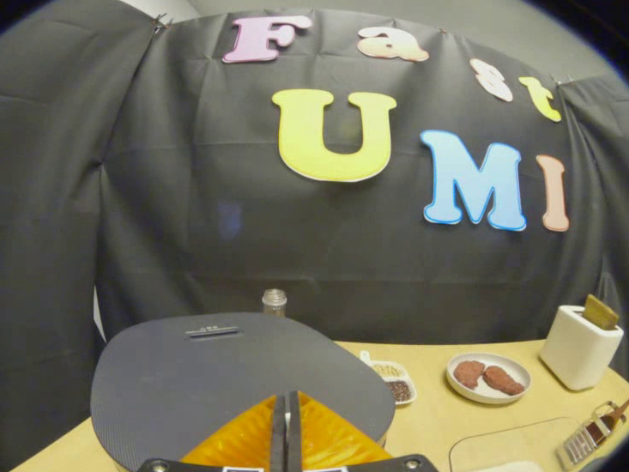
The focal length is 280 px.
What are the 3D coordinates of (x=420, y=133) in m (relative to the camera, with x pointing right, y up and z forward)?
(0.315, 0.347, 0.717)

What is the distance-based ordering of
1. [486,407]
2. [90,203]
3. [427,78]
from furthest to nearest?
[427,78], [90,203], [486,407]

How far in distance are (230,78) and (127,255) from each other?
0.703m

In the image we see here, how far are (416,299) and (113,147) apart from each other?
106.9 cm

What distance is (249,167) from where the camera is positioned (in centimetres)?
69.7

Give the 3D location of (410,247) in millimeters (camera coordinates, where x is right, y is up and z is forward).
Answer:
(265, -32, 719)

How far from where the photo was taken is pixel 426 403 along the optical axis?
1.291 feet

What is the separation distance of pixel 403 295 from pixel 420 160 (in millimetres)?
437

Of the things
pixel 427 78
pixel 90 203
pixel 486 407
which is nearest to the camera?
pixel 486 407

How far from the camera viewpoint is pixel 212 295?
2.357 feet

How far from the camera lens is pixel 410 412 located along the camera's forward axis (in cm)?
37.0

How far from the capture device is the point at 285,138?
0.693 metres

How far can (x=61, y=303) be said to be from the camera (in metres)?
0.490

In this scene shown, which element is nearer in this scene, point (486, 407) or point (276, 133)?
point (486, 407)

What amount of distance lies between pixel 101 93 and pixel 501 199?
52.51 inches

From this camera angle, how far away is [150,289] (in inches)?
27.78

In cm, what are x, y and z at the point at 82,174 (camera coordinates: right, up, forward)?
(-66.9, 23.1, 57.5)

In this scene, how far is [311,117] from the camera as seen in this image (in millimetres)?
693

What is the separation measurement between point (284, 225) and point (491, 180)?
2.177 ft

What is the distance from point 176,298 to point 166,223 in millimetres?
255

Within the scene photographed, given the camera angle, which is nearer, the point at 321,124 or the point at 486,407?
the point at 486,407

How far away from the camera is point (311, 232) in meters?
0.710
